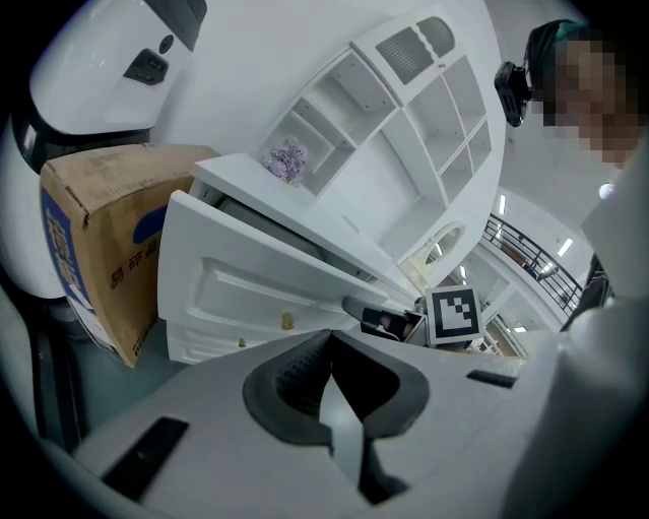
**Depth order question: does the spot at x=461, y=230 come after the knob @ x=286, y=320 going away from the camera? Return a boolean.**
True

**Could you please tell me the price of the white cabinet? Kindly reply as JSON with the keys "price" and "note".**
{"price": null, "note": "The price of the cabinet can't be told from the photo."}

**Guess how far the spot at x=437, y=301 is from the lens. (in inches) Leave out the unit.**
5.9

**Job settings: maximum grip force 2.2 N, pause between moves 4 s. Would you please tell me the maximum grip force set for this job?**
The maximum grip force is set to 2.2 N.

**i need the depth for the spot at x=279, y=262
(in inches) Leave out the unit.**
6.7

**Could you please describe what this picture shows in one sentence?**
A wide-angle view over a gripper shows a white cabinet with shelves, a cardboard box beside a white machine, purple flowers, a black-and-white square marker, and a person with a blurred face at the right.

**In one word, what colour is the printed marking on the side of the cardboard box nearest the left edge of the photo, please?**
Blue

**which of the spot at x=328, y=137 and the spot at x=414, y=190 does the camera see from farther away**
spot at x=414, y=190

